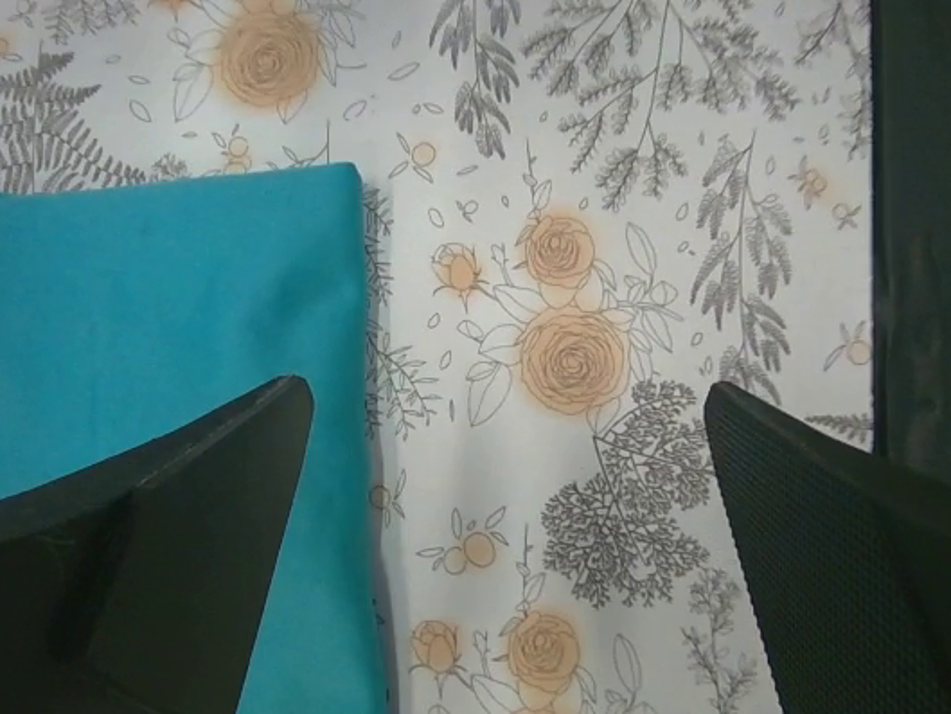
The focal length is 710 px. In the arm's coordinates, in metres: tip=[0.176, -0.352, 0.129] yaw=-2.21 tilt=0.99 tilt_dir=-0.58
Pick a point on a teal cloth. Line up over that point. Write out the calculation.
Teal cloth: pixel (114, 313)
Spot straight below the gripper: (532, 393)
Gap right in the image ≈ -0.151 m
Gap up in the image ≈ 0.027 m
Image right, in the arm's axes = (cos(yaw), sin(yaw)) = (cos(-2.21), sin(-2.21)) = (-0.597, -0.803)
Image up, in the arm's axes = (-sin(yaw), cos(yaw)) = (0.803, -0.597)
Move = gap right × image right + gap up × image up = -0.151 × (-0.597, -0.803) + 0.027 × (0.803, -0.597) = (0.112, 0.105) m
Goal = tip + move = (0.176, -0.352) + (0.112, 0.105) = (0.288, -0.247) m
Length of the move = √(0.112² + 0.105²) = 0.154 m
Lined up already (within 0.02 m)? 0.154 ≥ 0.02, so no
